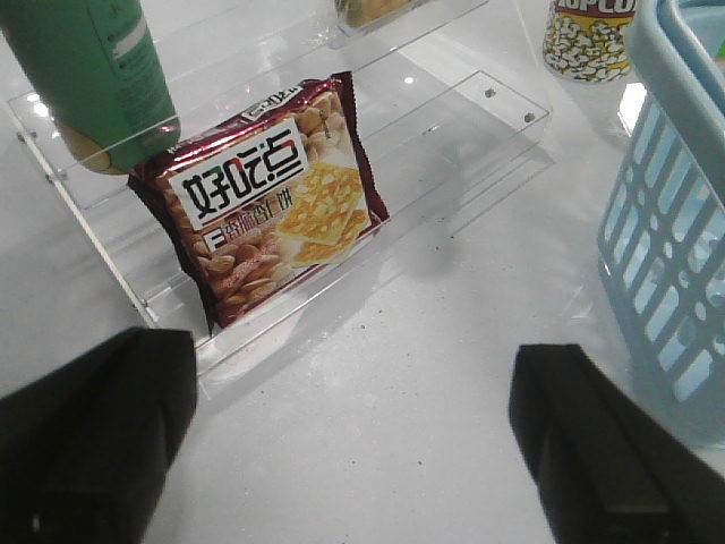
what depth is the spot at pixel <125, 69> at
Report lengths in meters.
Approximately 0.284 metres
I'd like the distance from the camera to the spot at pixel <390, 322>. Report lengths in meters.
Approximately 0.383 metres
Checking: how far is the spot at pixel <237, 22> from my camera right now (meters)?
Approximately 0.609 metres
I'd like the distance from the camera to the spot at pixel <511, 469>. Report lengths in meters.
Approximately 0.323 metres
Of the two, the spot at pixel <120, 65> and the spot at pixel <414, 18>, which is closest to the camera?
The spot at pixel <120, 65>
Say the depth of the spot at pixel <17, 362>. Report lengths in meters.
Approximately 0.366 metres
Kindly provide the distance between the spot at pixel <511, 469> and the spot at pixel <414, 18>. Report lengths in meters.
Approximately 0.312 metres
